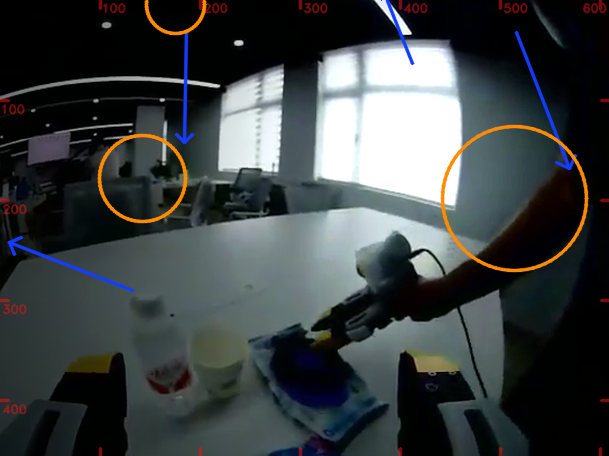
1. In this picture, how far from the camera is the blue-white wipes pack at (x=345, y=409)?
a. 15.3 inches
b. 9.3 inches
b
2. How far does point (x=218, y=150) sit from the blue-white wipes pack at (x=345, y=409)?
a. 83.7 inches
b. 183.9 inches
b
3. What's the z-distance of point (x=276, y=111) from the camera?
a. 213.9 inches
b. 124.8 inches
b
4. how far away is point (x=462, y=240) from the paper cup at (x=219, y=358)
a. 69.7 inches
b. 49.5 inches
b
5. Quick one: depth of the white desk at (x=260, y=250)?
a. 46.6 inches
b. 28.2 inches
b
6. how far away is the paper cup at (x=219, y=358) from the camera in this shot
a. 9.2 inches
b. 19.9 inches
a
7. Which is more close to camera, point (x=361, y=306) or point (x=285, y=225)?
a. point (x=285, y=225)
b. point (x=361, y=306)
b
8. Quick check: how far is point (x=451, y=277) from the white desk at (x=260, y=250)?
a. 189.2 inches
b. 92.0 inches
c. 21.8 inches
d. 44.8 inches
c
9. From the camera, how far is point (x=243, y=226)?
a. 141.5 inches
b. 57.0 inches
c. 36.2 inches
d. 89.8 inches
c
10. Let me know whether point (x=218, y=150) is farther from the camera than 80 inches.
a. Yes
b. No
a
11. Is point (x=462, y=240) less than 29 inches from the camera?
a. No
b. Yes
a
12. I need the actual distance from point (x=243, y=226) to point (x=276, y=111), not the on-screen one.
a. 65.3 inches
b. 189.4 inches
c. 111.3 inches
c
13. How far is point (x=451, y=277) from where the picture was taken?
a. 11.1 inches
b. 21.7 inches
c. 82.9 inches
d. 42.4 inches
a
